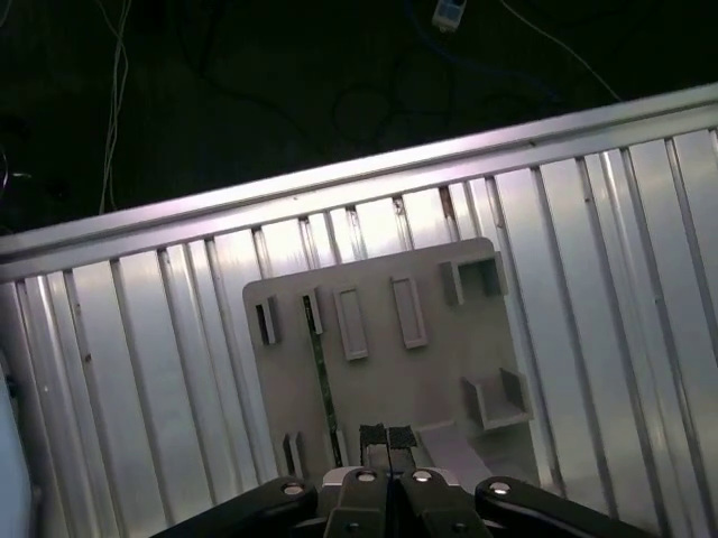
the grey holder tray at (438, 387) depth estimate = 35.8 cm
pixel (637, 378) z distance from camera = 36.9 cm
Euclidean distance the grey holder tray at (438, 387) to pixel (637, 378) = 17.1 cm
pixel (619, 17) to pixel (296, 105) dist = 94.0 cm
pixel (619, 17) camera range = 123.1 cm
